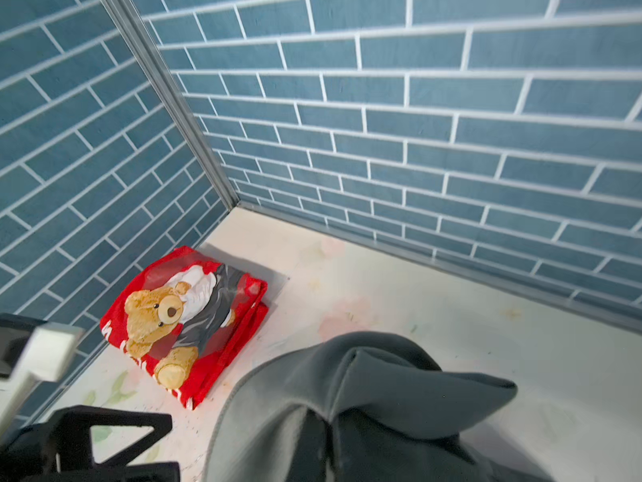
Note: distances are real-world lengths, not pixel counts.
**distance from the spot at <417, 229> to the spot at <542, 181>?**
20.4 cm

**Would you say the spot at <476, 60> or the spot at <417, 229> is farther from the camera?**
The spot at <417, 229>

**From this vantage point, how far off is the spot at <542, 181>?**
34.9 cm

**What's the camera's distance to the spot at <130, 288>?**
52.3 cm

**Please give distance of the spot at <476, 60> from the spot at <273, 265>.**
45.8 cm

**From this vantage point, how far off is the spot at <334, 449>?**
6.6 cm

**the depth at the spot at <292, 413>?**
8.0 cm

